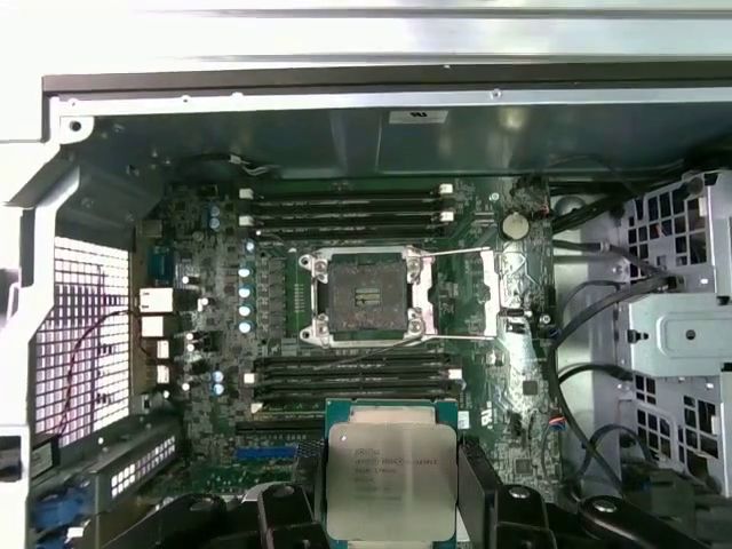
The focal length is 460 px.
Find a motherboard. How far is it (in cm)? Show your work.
Location: (400, 286)
Edges: (171, 336), (545, 338)
Size in the image = √((545 − 171)² + (338 − 336)²) = 374 px
Physical size ≈ 28.3 cm
Depth = focal length × physical size ÷ size in the image = 460 × 28.3 ÷ 374 = 34.8 cm
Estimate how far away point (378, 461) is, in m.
0.150
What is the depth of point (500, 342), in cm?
34.5
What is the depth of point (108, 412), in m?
0.279
